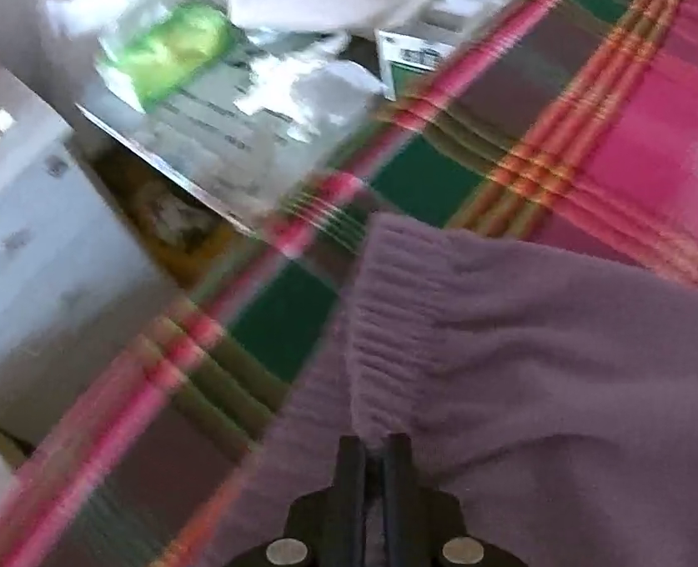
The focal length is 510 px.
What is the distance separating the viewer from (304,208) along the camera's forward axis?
20.3cm

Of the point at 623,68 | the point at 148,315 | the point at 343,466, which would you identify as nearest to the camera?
the point at 343,466

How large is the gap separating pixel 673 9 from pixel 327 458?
353mm

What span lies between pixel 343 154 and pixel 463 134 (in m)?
0.053

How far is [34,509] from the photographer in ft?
0.514

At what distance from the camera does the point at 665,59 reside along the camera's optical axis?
0.235 metres

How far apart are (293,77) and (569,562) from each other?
1.295 feet

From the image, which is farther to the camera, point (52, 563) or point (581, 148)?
point (581, 148)

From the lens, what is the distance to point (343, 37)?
1.297 feet

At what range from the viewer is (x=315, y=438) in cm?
15.0

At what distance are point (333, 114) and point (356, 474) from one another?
0.354 meters

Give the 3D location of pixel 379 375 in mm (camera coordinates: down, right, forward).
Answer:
(27, 9, 146)

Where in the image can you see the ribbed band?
(389, 306)

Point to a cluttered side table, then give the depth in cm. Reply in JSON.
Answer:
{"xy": [180, 122], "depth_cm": 46.1}

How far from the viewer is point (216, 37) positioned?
487 mm

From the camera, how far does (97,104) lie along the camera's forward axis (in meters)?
0.512

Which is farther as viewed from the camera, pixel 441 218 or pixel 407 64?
pixel 407 64

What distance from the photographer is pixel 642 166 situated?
0.195m

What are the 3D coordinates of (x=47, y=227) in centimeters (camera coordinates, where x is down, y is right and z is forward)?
(-7.7, -38.7, 57.3)
